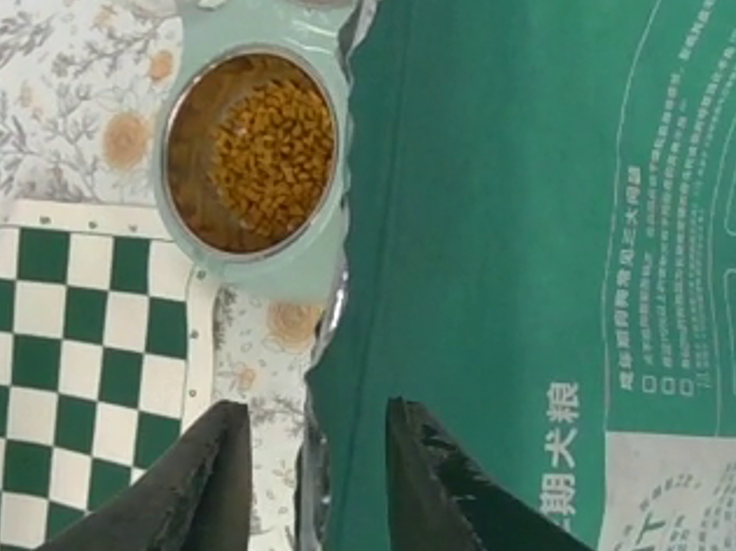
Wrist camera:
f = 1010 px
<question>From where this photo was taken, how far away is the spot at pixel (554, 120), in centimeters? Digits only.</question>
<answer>19.7</answer>
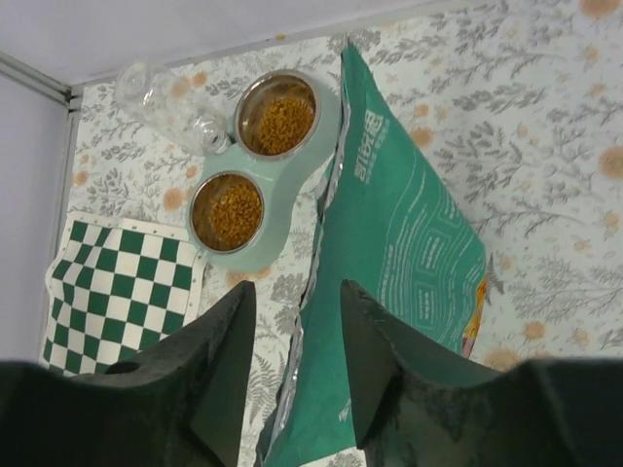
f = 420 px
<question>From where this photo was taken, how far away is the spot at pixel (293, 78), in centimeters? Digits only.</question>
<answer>59.0</answer>
